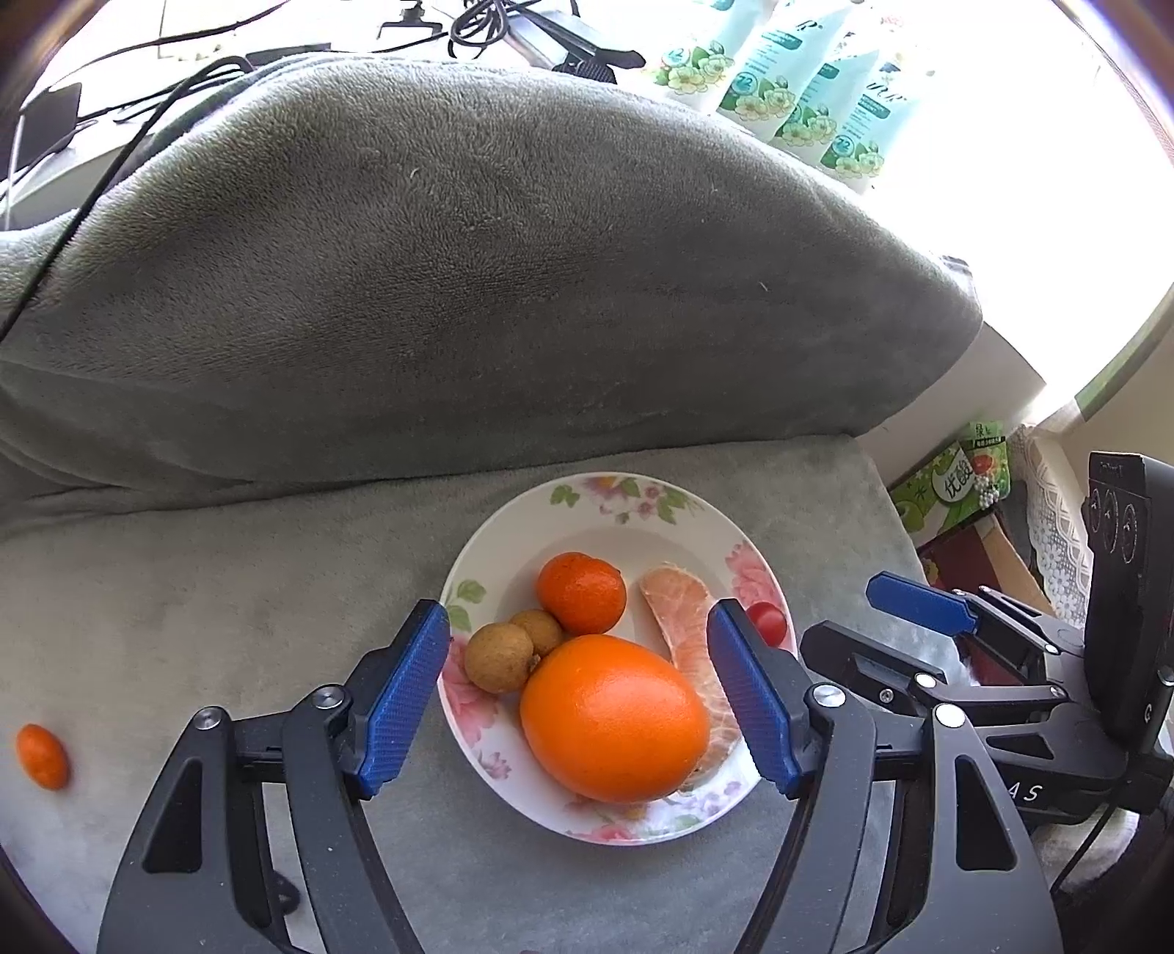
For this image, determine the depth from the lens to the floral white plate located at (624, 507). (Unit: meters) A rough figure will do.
Roughly 0.23m from the viewpoint.
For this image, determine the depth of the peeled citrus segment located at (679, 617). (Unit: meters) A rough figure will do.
Roughly 0.21m from the viewpoint.
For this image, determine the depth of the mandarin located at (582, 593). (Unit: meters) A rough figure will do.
Roughly 0.19m from the viewpoint.
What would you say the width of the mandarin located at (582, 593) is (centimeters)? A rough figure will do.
That'd be about 4cm.
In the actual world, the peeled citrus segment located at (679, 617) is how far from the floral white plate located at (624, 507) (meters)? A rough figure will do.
That's roughly 0.06m.
